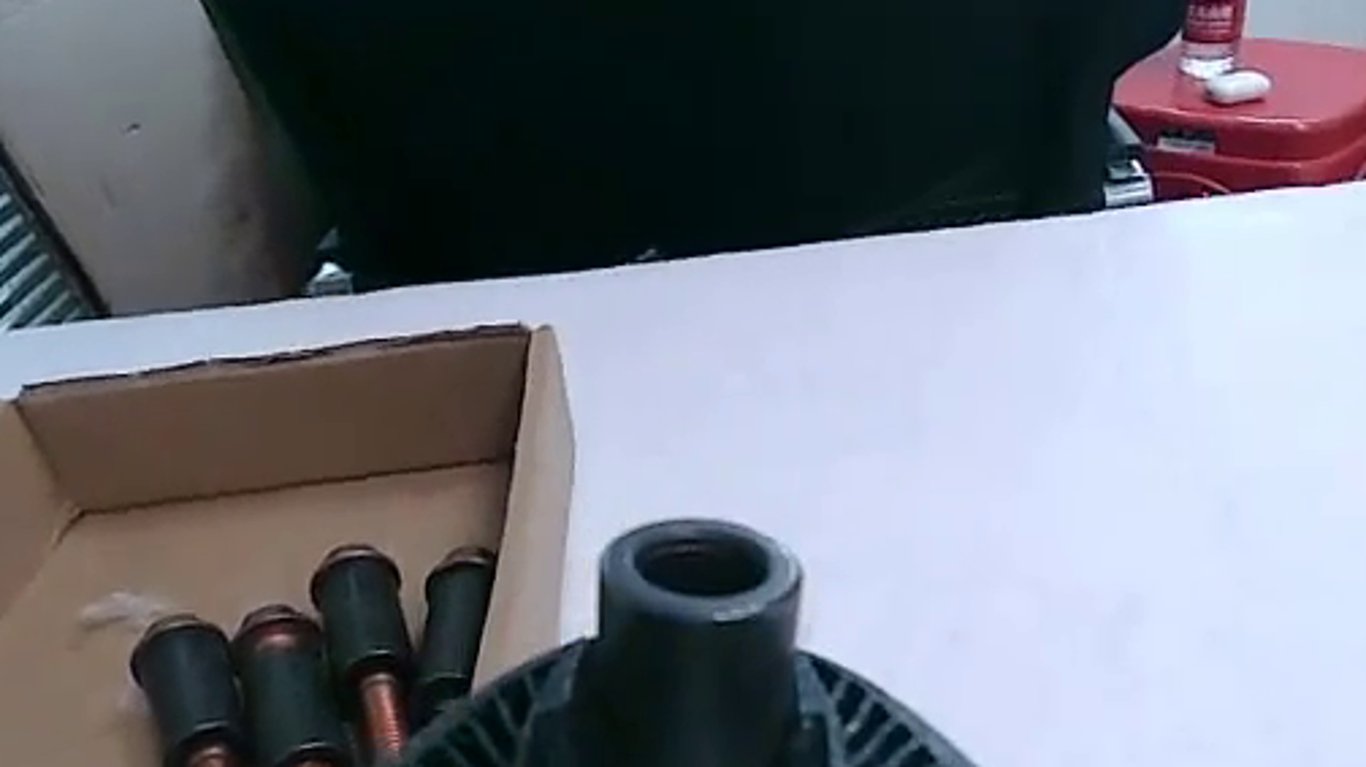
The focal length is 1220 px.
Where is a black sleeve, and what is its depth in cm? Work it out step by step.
Position in the image: (695, 630)
Edges: (575, 719), (794, 724)
Apparent size = √((794 − 575)² + (724 − 719)²) = 219 px
Actual size ≈ 2.2 cm
Depth = focal length × actual size / apparent size = 1220 × 2.2 / 219 = 12.3 cm
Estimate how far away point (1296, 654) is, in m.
0.25
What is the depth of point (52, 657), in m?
0.30
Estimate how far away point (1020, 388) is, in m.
0.34
